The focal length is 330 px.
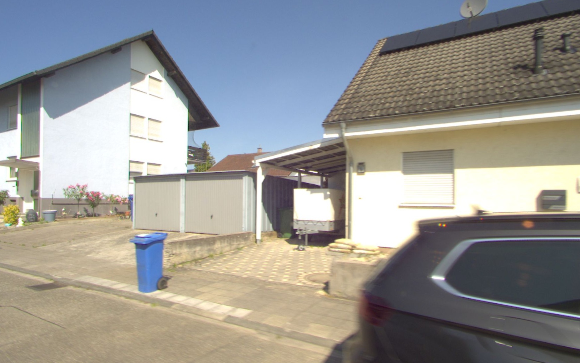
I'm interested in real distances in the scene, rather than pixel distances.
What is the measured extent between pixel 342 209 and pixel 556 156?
5.21m

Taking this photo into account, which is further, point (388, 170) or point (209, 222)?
point (209, 222)

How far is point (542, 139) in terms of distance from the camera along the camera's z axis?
6.71 meters

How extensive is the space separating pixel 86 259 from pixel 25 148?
42.4 ft

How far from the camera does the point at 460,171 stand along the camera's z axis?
7.37m

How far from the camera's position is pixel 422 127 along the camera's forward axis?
287 inches

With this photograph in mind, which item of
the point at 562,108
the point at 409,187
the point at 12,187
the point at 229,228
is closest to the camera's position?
the point at 562,108

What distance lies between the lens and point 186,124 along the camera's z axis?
77.8 feet

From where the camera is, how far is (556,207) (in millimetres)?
6420

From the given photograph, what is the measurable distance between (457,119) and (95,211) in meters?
18.1

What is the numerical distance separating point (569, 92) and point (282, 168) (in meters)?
7.59

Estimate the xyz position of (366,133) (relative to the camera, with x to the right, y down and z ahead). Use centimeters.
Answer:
(183, -110, 790)

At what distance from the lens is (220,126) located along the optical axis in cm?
2553

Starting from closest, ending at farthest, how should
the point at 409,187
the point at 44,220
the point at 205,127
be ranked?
the point at 409,187 < the point at 44,220 < the point at 205,127

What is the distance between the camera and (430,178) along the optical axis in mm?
7735

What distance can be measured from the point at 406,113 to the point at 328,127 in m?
1.87

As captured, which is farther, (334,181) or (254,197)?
(334,181)

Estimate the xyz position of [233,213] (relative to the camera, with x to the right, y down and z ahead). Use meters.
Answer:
(-1.83, 0.99, 10.51)

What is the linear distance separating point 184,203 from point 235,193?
2.33 m

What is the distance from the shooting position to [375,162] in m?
8.34

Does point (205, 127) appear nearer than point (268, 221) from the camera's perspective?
No

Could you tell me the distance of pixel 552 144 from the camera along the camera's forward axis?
6.62 metres

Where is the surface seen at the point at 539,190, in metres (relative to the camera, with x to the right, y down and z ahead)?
(5.01, 0.19, 6.67)
